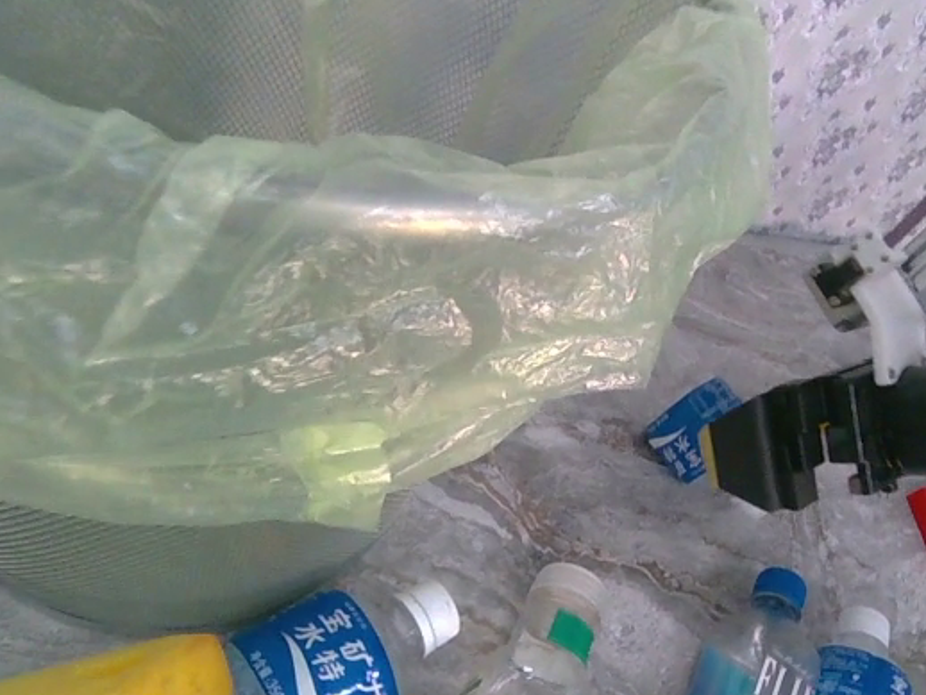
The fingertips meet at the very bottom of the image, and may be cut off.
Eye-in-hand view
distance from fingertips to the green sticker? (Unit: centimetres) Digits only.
25.7

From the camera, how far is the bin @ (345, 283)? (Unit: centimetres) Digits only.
9.1

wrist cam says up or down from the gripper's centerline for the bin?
up

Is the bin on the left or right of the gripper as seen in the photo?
left

